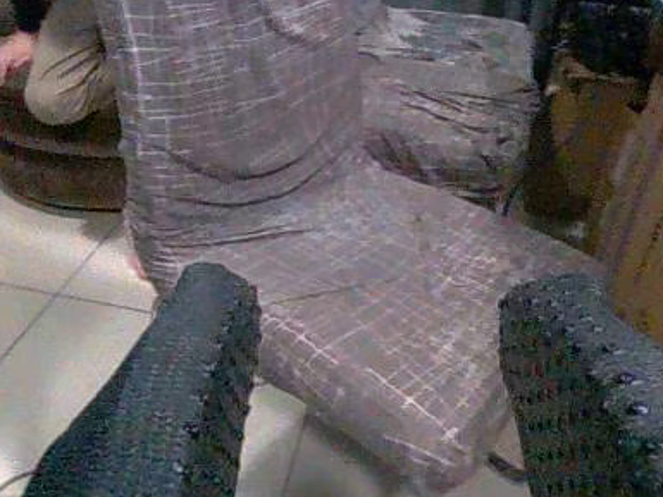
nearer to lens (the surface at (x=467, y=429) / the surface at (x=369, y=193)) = surface at (x=467, y=429)
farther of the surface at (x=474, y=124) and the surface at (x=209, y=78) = surface at (x=474, y=124)
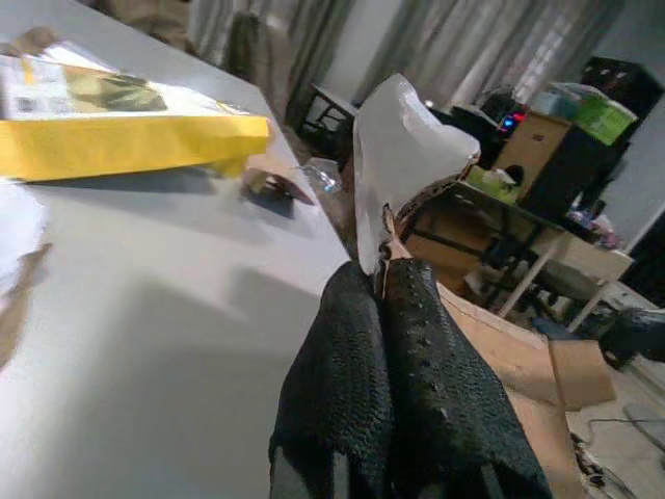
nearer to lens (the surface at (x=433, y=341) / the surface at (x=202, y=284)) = surface at (x=433, y=341)
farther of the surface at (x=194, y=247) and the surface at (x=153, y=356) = surface at (x=194, y=247)
